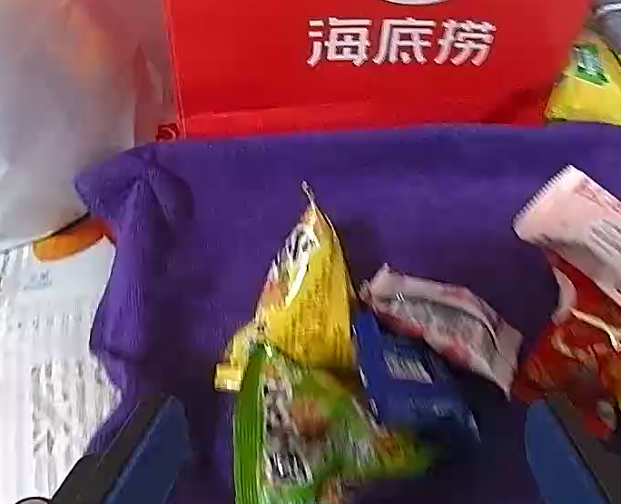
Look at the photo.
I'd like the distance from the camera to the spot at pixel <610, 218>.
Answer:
~0.217 m
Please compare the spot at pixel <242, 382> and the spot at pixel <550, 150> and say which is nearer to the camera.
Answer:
the spot at pixel <242, 382>
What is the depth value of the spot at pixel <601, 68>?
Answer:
~0.335 m
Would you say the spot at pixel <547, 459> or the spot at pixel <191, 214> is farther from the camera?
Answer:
the spot at pixel <191, 214>
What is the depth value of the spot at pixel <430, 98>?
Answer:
~0.292 m
